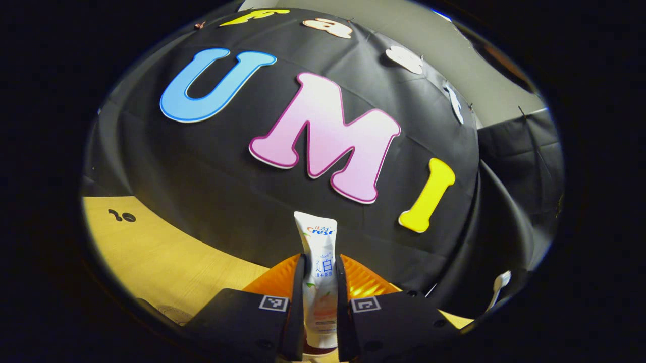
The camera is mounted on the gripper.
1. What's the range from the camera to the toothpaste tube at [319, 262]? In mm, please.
116mm
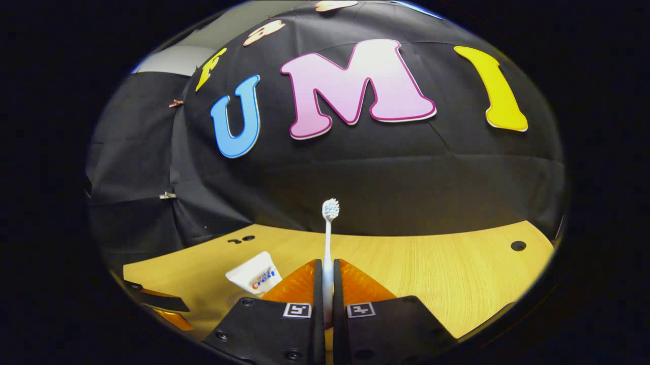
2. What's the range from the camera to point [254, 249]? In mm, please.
447mm
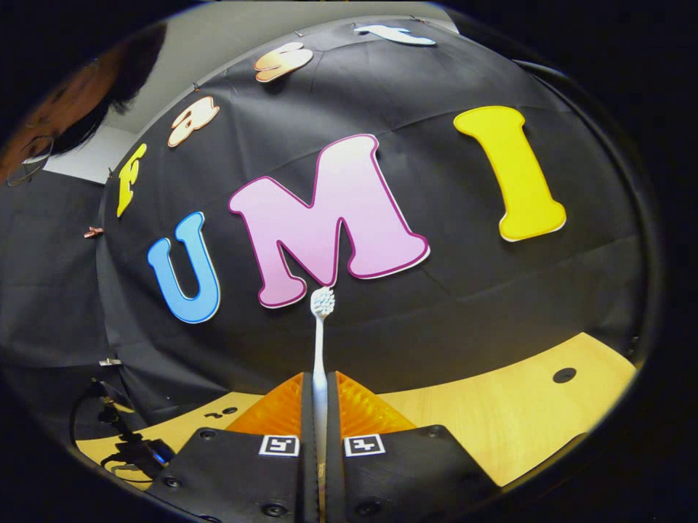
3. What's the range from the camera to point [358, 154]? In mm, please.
398mm
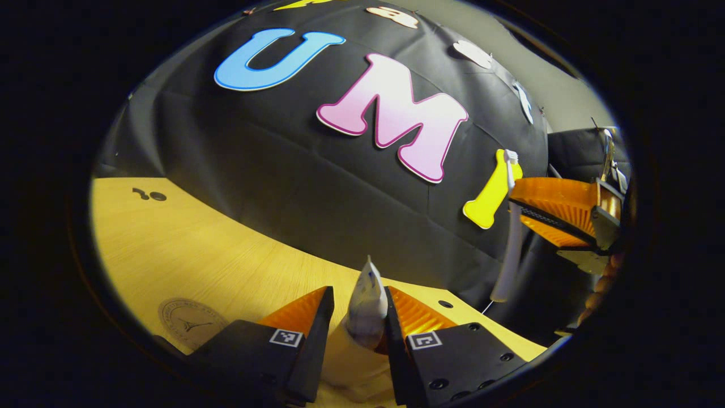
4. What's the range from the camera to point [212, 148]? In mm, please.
329mm
